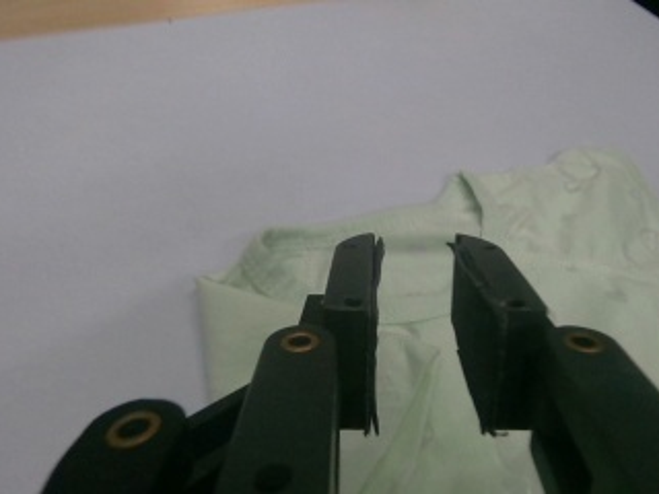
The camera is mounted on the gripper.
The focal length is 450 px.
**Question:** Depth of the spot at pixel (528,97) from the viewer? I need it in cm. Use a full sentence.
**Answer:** The distance between the lens and the spot at pixel (528,97) is 26.8 cm.

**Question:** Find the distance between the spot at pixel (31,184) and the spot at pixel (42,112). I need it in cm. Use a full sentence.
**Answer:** Measured in 3D, the distance from the spot at pixel (31,184) to the spot at pixel (42,112) is 4.3 cm.

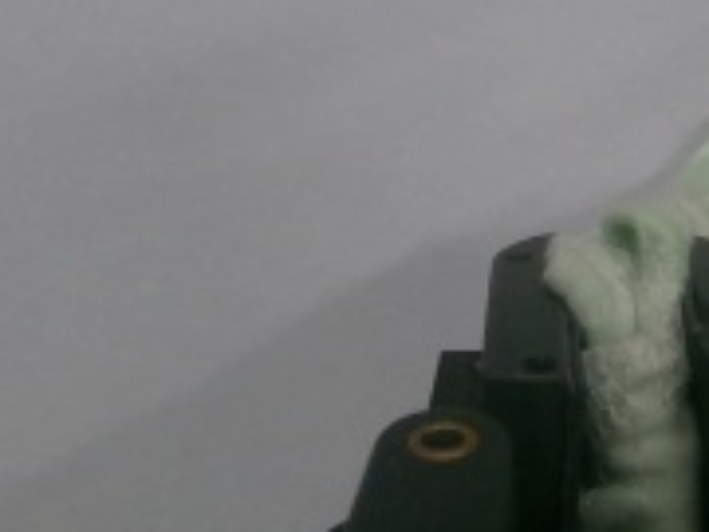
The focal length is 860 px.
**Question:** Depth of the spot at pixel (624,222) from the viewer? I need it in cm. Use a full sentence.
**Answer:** The distance between the lens and the spot at pixel (624,222) is 9.3 cm.

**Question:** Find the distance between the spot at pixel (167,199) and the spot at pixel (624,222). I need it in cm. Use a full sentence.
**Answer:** Measured in 3D, the distance from the spot at pixel (167,199) to the spot at pixel (624,222) is 6.4 cm.

